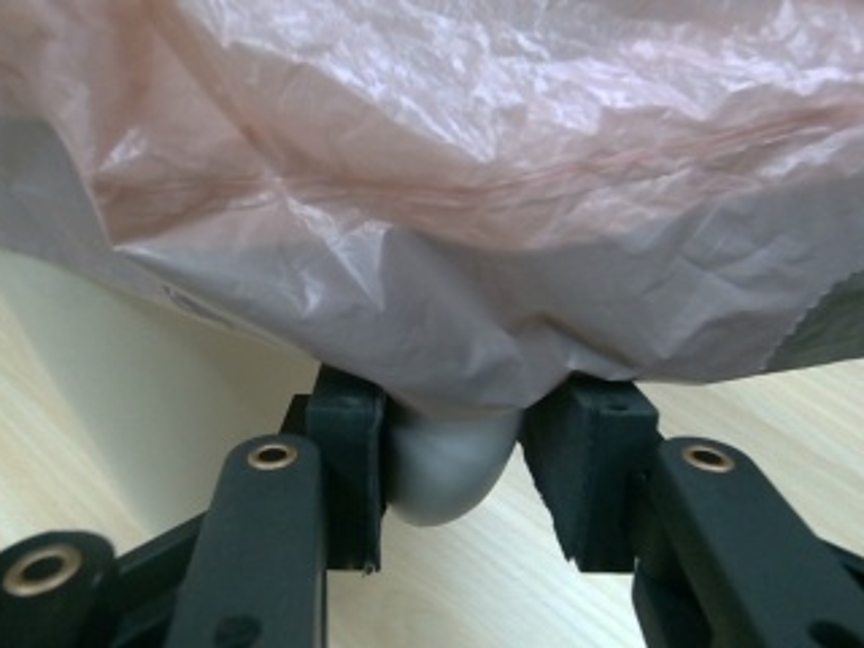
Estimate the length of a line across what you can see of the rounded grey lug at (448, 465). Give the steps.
Physical span ≈ 1.7 cm
Edge pixels: (393, 463), (504, 468)
Span in the image = √((504 - 393)² + (468 - 463)²) = 111 px
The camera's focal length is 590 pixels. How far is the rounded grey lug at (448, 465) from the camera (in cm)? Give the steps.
Distance from the camera = focal length · physical span / span in the image = 590 · 1.7 / 111 = 9.0 cm
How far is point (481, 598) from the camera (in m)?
0.264
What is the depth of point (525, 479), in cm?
30.6
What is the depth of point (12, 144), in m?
0.081
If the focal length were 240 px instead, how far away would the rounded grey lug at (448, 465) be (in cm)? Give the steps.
Distance from the camera = focal length · physical span / span in the image = 240 · 1.7 / 111 = 3.7 cm
